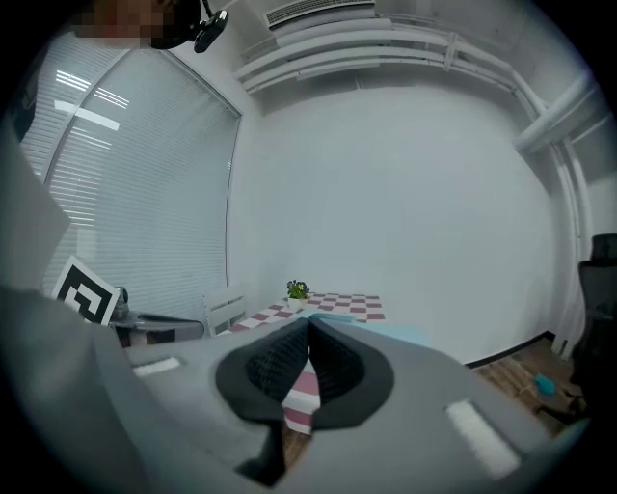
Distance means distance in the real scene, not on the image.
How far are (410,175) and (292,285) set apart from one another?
105.4cm

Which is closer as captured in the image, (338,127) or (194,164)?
(194,164)

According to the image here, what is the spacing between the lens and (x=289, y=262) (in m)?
1.128

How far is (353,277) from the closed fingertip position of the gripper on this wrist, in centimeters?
92.6

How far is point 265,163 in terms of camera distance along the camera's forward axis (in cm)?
121.2

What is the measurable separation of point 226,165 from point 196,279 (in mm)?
847

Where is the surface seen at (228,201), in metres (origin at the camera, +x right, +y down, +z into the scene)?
(-0.611, -0.350, 0.979)

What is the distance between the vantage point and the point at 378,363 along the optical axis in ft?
0.164

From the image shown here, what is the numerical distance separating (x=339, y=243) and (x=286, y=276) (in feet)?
1.602

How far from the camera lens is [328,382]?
0.076 meters

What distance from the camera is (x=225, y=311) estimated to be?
2.789 ft

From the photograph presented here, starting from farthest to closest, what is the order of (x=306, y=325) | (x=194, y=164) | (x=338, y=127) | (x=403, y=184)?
(x=338, y=127) → (x=403, y=184) → (x=194, y=164) → (x=306, y=325)

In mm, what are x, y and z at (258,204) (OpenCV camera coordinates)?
(-461, -391, 1227)

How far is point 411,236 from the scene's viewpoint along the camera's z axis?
84.6 centimetres

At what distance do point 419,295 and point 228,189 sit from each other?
1569 mm

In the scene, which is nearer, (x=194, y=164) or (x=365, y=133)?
(x=194, y=164)

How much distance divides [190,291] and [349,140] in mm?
1516

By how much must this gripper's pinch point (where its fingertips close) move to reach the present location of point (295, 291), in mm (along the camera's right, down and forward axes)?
(-69, 166, 600)

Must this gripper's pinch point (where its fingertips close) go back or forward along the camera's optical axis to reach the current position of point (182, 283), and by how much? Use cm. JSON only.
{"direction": "forward", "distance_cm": 54.7}

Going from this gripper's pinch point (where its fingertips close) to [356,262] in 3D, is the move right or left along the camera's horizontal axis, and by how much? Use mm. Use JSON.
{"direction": "right", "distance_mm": 318}

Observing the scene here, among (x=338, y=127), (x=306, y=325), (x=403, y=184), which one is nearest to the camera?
(x=306, y=325)

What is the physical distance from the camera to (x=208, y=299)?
73.7 cm

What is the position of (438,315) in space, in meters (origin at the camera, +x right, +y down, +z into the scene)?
(0.888, 0.468, 0.768)

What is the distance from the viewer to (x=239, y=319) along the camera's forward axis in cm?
102.0

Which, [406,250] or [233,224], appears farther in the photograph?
[233,224]

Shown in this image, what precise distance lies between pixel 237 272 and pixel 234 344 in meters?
1.121

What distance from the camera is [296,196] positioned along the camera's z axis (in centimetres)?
110.9
